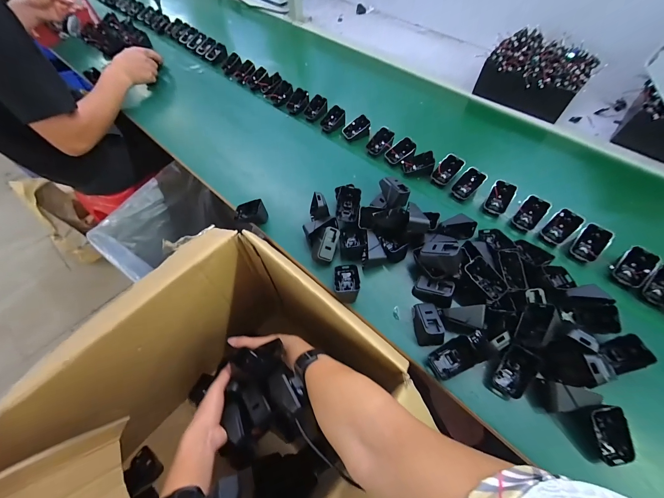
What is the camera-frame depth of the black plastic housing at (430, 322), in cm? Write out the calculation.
Edges: (428, 303), (428, 346)
Actual size across the view ≈ 7.1 cm
Size in the image = 346 - 303 = 43 px
Focal length ≈ 280 px
Depth = focal length * actual size / size in the image = 280 * 7.1 / 43 = 46.2 cm
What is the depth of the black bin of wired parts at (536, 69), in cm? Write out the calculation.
Edges: (490, 52), (578, 91)
Actual size across the view ≈ 25.6 cm
Size in the image = sqrt((578 - 490)^2 + (91 - 52)^2) = 96 px
Depth = focal length * actual size / size in the image = 280 * 25.6 / 96 = 74.7 cm
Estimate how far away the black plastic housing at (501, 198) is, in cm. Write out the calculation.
Edges: (508, 182), (490, 215)
Actual size across the view ≈ 7.6 cm
Size in the image = sqrt((508 - 490)^2 + (215 - 182)^2) = 38 px
Depth = focal length * actual size / size in the image = 280 * 7.6 / 38 = 56.0 cm
